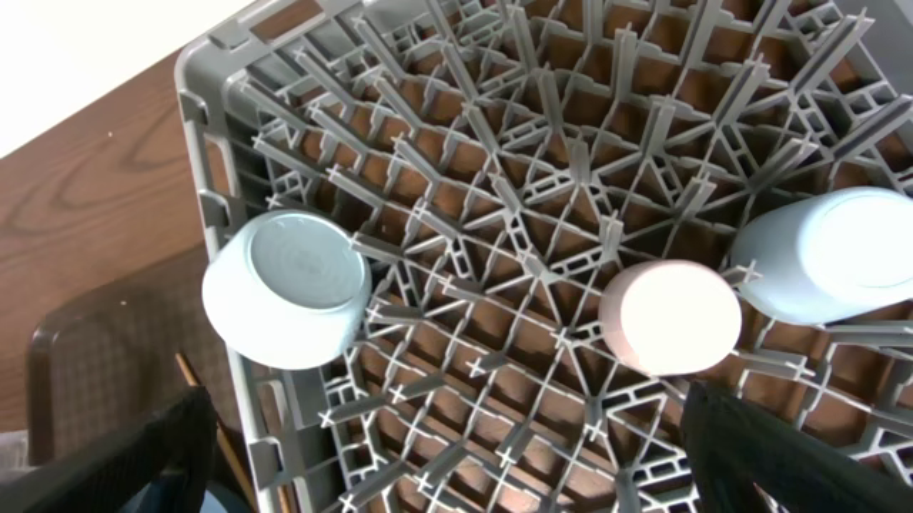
The pink cup is the target. Which way does the small white bowl located at (x=287, y=280) have to move in the image to reach it, right or left?
right
Robot gripper fingers open to 17cm: is the small white bowl located at (x=287, y=280) narrow enough to fit between them?
yes
